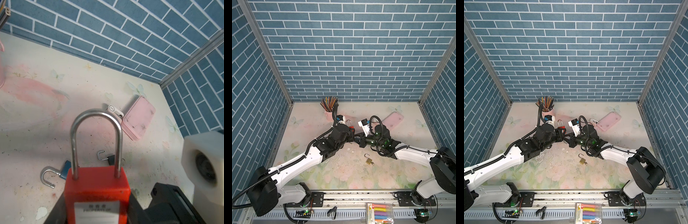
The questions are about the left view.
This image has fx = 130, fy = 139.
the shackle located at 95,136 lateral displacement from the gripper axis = right 5 mm
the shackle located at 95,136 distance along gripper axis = 255 mm
